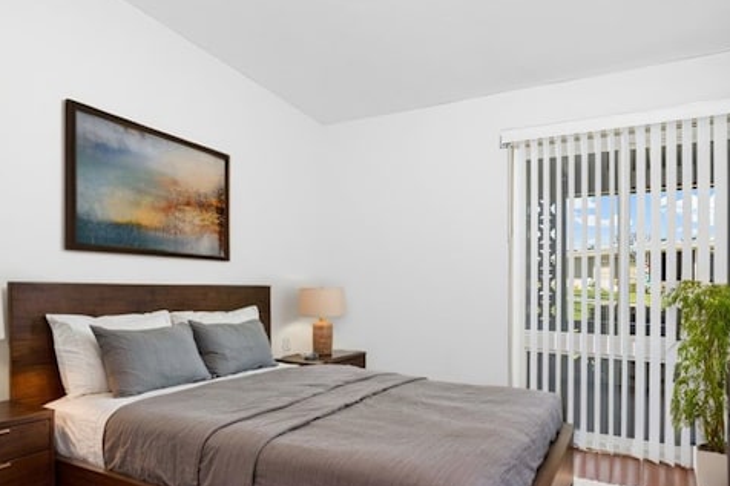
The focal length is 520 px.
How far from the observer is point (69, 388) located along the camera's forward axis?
265cm

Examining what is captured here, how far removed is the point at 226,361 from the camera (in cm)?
318

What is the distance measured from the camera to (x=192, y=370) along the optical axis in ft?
9.58

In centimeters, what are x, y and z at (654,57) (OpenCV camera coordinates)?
(203, -130, 367)

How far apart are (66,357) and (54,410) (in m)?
0.30

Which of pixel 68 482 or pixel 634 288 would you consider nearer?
pixel 68 482

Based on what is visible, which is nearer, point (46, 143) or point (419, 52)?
point (46, 143)

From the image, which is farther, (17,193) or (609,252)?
(609,252)

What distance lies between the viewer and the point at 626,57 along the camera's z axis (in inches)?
145

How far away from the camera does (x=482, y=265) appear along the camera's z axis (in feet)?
14.2

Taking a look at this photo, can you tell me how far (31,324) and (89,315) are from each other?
0.32 meters

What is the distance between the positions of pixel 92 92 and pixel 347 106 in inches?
89.1

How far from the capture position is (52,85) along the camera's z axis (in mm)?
2848

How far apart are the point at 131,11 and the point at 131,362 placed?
216 cm

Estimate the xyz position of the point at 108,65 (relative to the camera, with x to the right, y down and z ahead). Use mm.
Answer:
(-1539, -1063, 3137)

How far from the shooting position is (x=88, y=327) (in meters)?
2.77

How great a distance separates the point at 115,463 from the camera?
87.8 inches

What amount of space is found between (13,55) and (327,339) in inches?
112

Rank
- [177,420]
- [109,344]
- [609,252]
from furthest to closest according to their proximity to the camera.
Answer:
[609,252] > [109,344] > [177,420]

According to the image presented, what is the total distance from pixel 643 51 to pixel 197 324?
11.5ft

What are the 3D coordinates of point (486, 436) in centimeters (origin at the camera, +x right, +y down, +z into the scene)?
(47, 75, 199)

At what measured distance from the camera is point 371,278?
16.0 feet

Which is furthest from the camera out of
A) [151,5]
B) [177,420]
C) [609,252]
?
[609,252]
